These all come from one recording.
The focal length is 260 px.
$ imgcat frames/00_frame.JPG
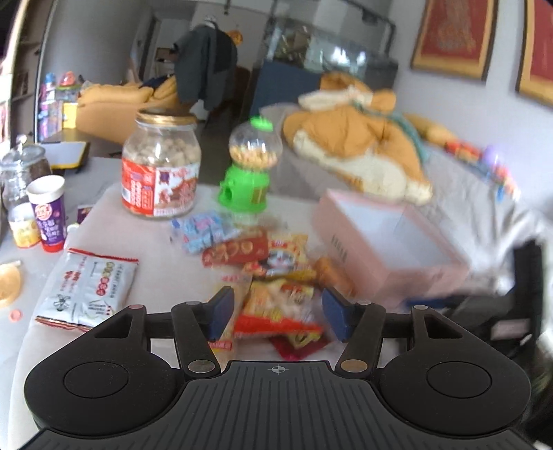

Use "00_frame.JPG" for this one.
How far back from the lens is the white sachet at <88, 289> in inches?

7.2 inches

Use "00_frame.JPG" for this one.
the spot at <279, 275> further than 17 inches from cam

nope

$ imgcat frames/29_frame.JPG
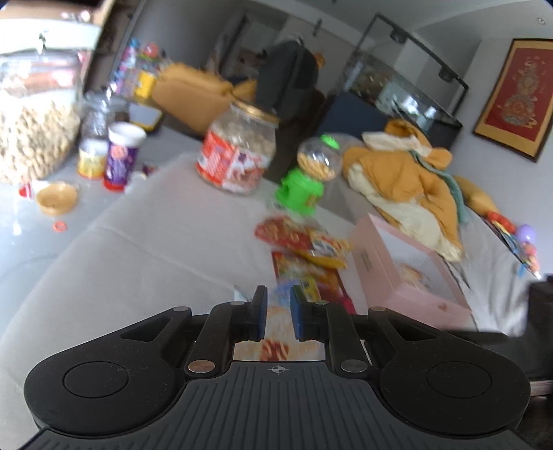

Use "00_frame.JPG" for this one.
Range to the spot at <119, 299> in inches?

7.6 inches

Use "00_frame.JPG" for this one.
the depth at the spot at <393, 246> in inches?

17.9 inches

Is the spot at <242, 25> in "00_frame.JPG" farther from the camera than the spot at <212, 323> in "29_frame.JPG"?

yep

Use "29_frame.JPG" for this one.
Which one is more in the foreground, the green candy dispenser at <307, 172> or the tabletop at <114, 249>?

the tabletop

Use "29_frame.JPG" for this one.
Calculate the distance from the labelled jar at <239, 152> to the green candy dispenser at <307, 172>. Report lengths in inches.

5.5 inches

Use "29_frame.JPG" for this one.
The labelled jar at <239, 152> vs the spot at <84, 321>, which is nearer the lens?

the spot at <84, 321>

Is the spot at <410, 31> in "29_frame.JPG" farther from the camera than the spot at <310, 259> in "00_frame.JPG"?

yep

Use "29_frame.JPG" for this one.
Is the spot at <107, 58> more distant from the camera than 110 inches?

nope

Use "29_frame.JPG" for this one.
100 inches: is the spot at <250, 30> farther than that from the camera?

yep

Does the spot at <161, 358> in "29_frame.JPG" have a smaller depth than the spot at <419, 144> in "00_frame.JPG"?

yep

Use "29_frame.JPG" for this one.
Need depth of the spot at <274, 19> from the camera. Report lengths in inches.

156.7 inches

